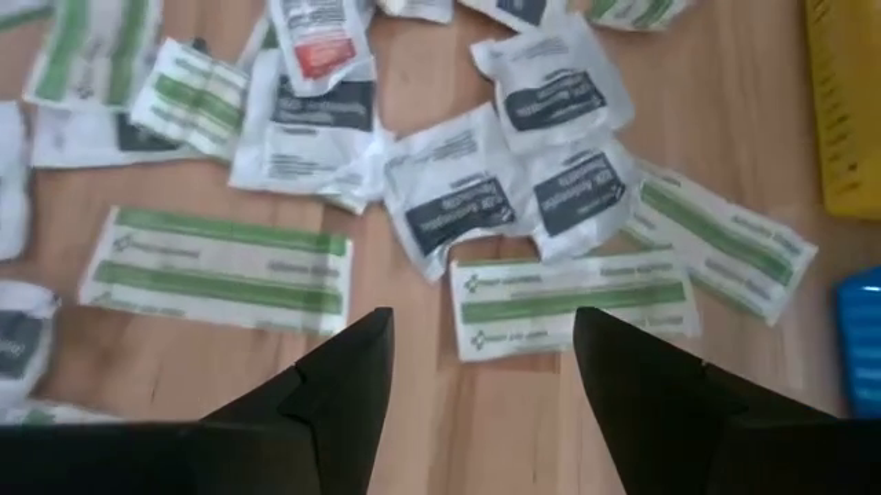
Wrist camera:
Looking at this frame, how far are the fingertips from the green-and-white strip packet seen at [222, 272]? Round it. Approximately 0.10 m
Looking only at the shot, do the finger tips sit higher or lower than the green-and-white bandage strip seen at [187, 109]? Lower
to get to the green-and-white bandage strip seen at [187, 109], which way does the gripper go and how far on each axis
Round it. 0.10 m left, 0.05 m up and 0.07 m forward
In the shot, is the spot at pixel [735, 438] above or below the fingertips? Below
